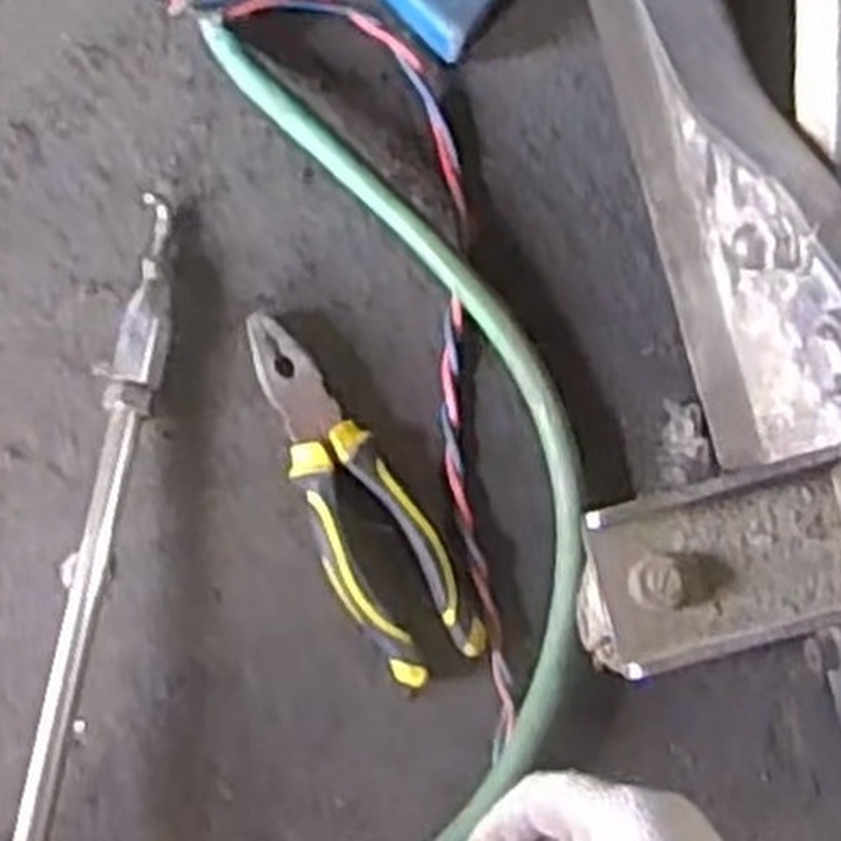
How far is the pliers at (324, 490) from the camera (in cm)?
66.1
